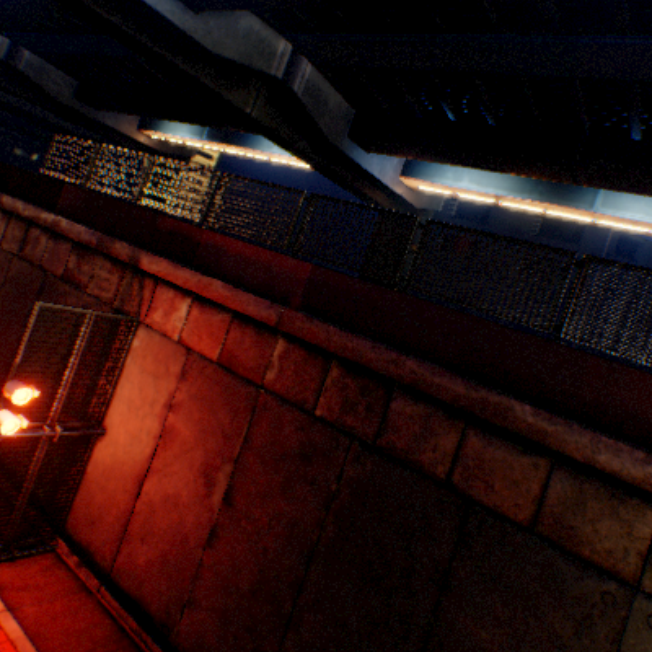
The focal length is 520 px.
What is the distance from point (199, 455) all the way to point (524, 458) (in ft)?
19.3

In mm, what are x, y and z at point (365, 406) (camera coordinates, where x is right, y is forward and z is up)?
(647, 8064, -1192)

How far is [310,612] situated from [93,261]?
9.12 m

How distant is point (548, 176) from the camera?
19745 mm

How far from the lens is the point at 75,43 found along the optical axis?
108 ft

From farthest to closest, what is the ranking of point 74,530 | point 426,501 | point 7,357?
point 7,357 > point 74,530 > point 426,501

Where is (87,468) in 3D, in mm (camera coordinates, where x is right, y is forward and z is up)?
(-4964, 11792, -2932)

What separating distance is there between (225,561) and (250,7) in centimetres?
1447

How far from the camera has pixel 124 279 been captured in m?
12.0

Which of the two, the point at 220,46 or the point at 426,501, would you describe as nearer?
the point at 426,501

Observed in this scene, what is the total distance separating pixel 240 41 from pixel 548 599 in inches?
735

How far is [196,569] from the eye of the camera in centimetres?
964

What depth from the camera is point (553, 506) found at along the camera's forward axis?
6388 millimetres

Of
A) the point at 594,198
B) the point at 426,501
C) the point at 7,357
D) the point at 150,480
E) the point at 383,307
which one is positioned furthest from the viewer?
the point at 594,198

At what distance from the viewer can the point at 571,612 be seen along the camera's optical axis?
619 centimetres

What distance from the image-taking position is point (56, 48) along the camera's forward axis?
34324mm

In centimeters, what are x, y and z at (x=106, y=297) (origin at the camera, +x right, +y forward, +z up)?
(-493, 1232, 72)

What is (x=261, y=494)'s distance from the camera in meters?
9.05

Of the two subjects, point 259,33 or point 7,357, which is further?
point 259,33

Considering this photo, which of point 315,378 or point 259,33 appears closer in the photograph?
point 315,378

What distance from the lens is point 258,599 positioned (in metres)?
8.79

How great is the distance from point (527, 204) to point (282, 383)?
65.9ft

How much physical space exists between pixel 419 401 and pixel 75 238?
984 cm
